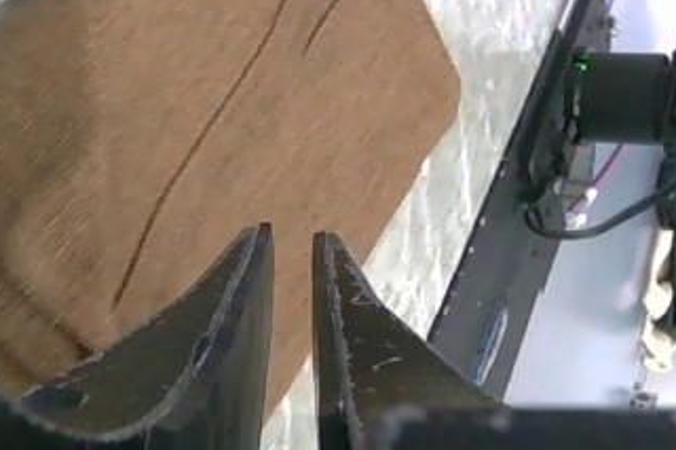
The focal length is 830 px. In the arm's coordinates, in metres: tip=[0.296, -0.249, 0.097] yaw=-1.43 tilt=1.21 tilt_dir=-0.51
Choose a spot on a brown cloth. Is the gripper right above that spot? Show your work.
Brown cloth: pixel (210, 81)
Going straight down, the gripper lands at: (39, 220)
Error right in the image ≈ 0.073 m
Error up in the image ≈ 0.034 m
Image right, in the arm's axes = (cos(yaw), sin(yaw)) = (cos(-1.43), sin(-1.43)) = (0.140, -0.990)
Image up, in the arm's axes = (-sin(yaw), cos(yaw)) = (0.990, 0.140)
Move = error right × image right + error up × image up = 0.073 × (0.140, -0.990) + 0.034 × (0.990, 0.140) = (0.044, -0.068) m
Goal = tip + move = (0.296, -0.249) + (0.044, -0.068) = (0.340, -0.317) m
Distance to move = √(0.044² + (-0.068)²) = 0.081 m
Lined up (within 0.02 m)? 0.081 ≥ 0.02, so no
